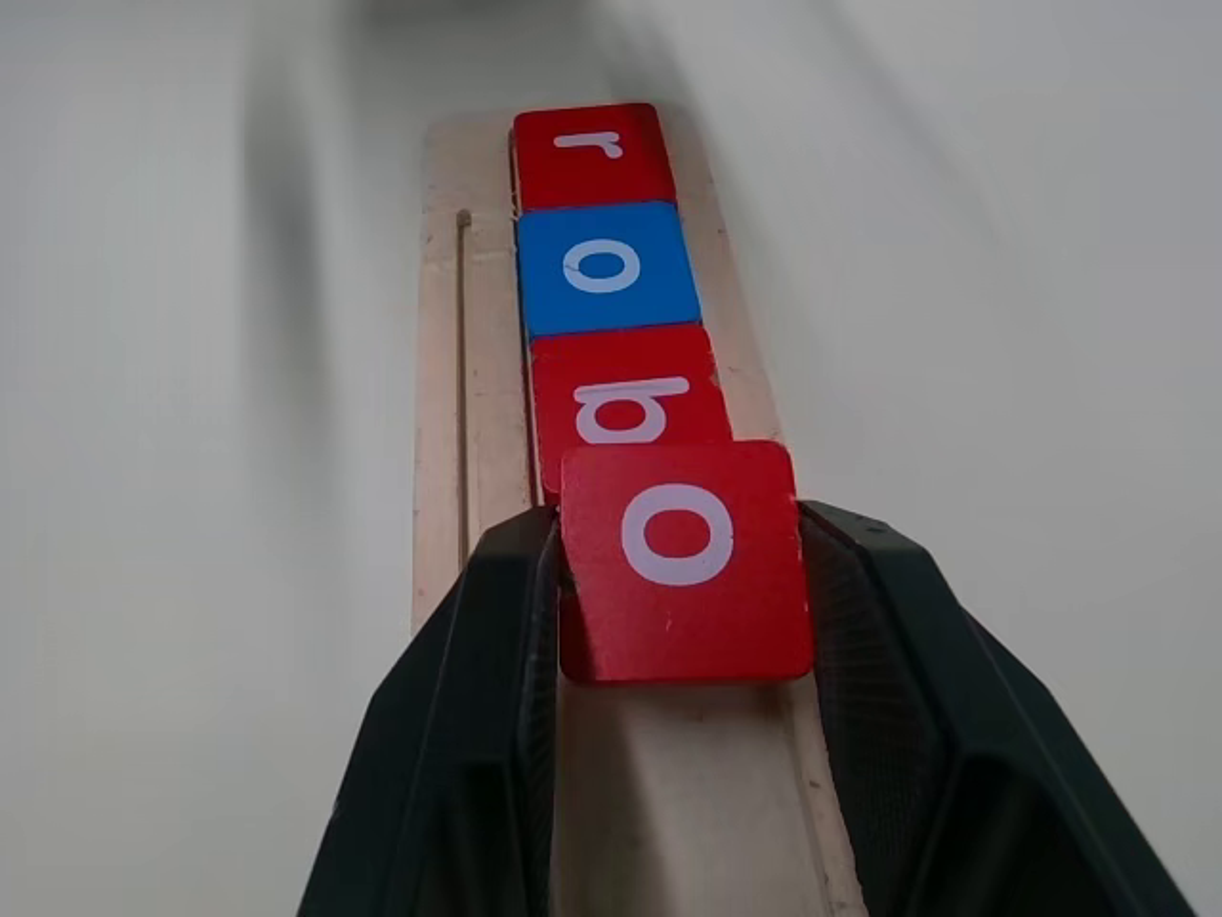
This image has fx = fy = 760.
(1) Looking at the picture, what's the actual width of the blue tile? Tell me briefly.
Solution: 0.031 metres, roughly.
